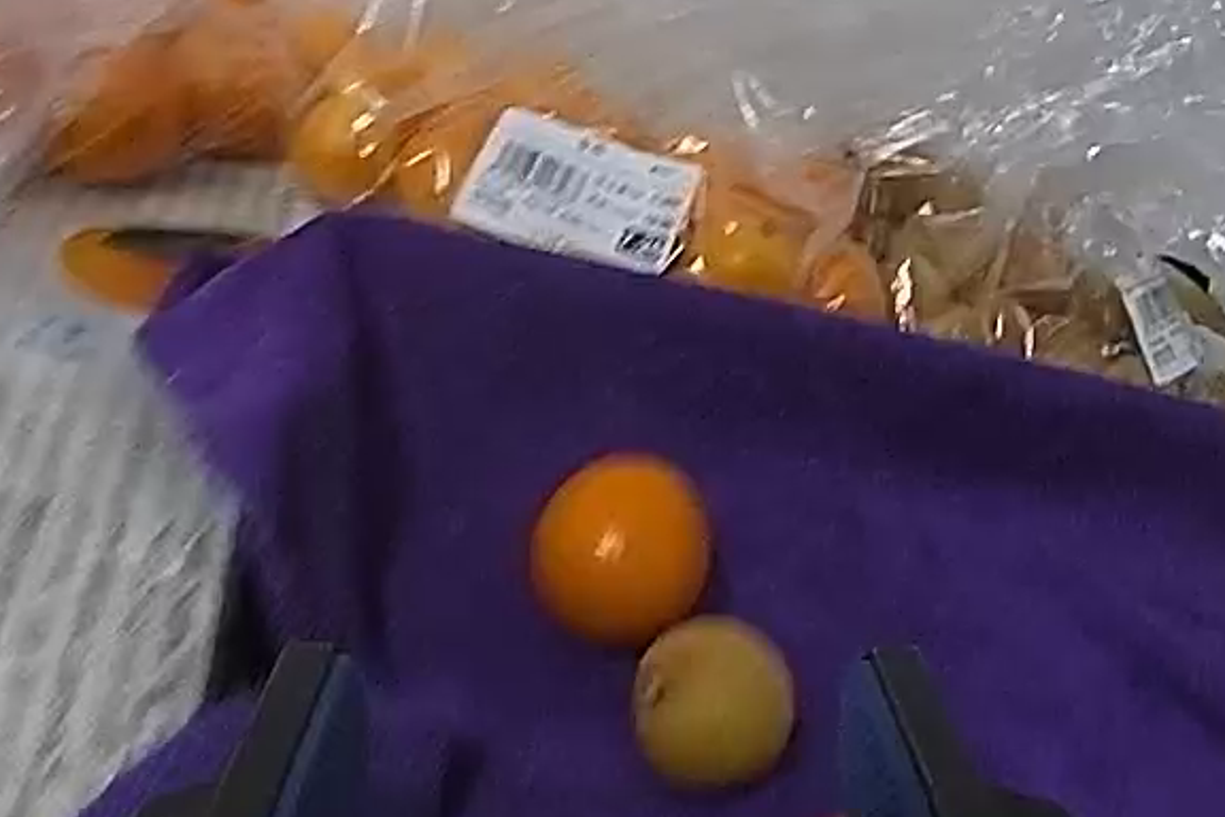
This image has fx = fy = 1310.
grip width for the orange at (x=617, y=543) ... 3.1 cm
